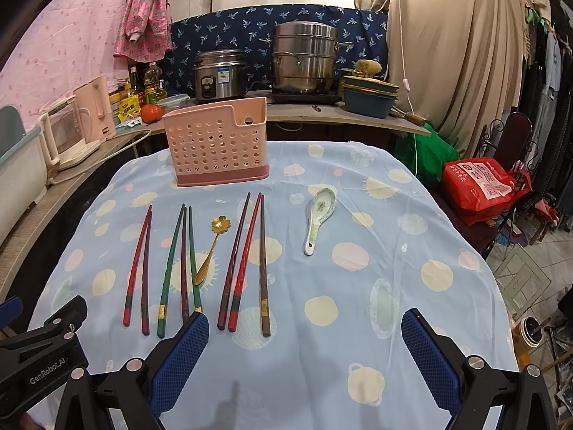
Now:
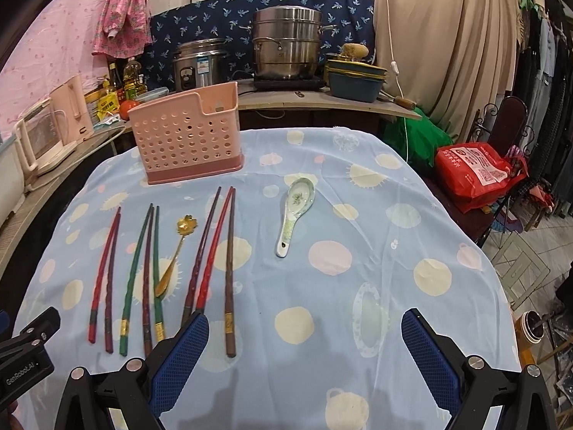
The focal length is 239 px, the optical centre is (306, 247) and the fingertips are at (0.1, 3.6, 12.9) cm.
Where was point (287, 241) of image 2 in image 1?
[313, 242]
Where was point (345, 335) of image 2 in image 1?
[364, 320]
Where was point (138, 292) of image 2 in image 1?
[175, 281]
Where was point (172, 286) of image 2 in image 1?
[210, 277]
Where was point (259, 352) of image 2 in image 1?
[291, 332]
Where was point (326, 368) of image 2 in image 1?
[348, 346]
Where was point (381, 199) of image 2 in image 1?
[392, 209]
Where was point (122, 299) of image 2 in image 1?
[160, 287]
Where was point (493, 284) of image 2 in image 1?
[490, 285]
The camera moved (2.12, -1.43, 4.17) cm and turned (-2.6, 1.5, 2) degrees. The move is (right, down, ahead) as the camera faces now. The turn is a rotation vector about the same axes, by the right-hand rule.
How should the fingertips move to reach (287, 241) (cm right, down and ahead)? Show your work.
In image 1: (313, 242)
Lens distortion: small
With the camera's turn undone = (313, 242) rotated by (2.6, -1.5, -2) degrees = (306, 231)
Parallax in x = 306 - 287 = 19 px
Pixels from centre = 306 - 306 = 0 px
Depth = (focal length * move right - pixels from centre * move ahead) / parallax = (239 * 2.12 - 0 * 4.17) / 19 = (506.68 - 0) / 19 = 506.68 / 19 = 26.7 cm
Right of the camera = (x - centre x) * depth / focal length = (287 - 306) * 26.7 / 239 = -2.1 cm
Down from the camera = (y - centre y) * depth / focal length = (241 - 247) * 26.7 / 239 = -0.7 cm
Offset = (right, down, depth) - fingertips = (-2.1, -0.7, 26.7) - (0.1, 3.6, 12.9) = (-2.2, -4.3, 13.8) cm
Is that point where the fingertips would close? no
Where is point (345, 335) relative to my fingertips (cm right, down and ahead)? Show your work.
In image 1: (364, 320)
Lens distortion: small
With the camera's turn undone = (364, 320) rotated by (2.6, -1.5, -2) degrees = (359, 306)
Parallax in y = 306 - 335 = -29 px
Pixels from centre = 306 - 247 = 59 px
Depth = (focal length * move down - pixels from centre * move ahead) / parallax = (239 * (-1.43) - 59 * 4.17) / (-29) = (-341.77 - 246.03) / (-29) = -587.8 / (-29) = 20.3 cm
Right of the camera ~ 3.5 cm
Down from the camera ~ 7.9 cm
Offset = (right, down, depth) - fingertips = (3.5, 7.9, 20.3) - (0.1, 3.6, 12.9) = (3.4, 4.3, 7.4) cm
Is that point where the fingertips would close? no
